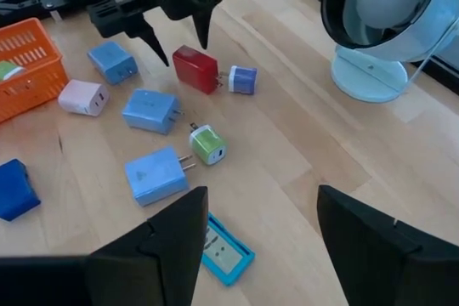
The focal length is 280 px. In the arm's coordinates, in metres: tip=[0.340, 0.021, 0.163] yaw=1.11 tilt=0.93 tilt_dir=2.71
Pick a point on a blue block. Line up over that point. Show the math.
Blue block: at (14, 198)
Spot straight below the gripper: (258, 273)
Offset right in the picture ≈ -0.250 m
Offset up in the picture ≈ 0.070 m
Picture right, in the arm's axes = (cos(yaw), sin(yaw)) = (cos(1.11), sin(1.11)) = (0.445, 0.896)
Picture up, in the arm's axes = (-sin(yaw), cos(yaw)) = (-0.896, 0.445)
Move = offset right * picture right + offset up * picture up = -0.250 * (0.445, 0.896) + 0.070 * (-0.896, 0.445) = (-0.174, -0.193) m
Goal = tip + move = (0.340, 0.021) + (-0.174, -0.193) = (0.166, -0.172) m
Length of the move = sqrt((-0.174)^2 + (-0.193)^2) = 0.260 m
Lined up to begin with (within 0.02 m)? 0.260 >= 0.02, so no
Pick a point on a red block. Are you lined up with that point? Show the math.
Red block: at (195, 66)
Spot straight below the gripper: (258, 273)
Offset right in the picture ≈ -0.072 m
Offset up in the picture ≈ 0.243 m
Picture right, in the arm's axes = (cos(yaw), sin(yaw)) = (cos(1.11), sin(1.11)) = (0.445, 0.896)
Picture up, in the arm's axes = (-sin(yaw), cos(yaw)) = (-0.896, 0.445)
Move = offset right * picture right + offset up * picture up = -0.072 * (0.445, 0.896) + 0.243 * (-0.896, 0.445) = (-0.250, 0.044) m
Goal = tip + move = (0.340, 0.021) + (-0.250, 0.044) = (0.090, 0.065) m
Length of the move = sqrt((-0.250)^2 + 0.044^2) = 0.254 m
Lined up (within 0.02 m)? 0.254 >= 0.02, so no
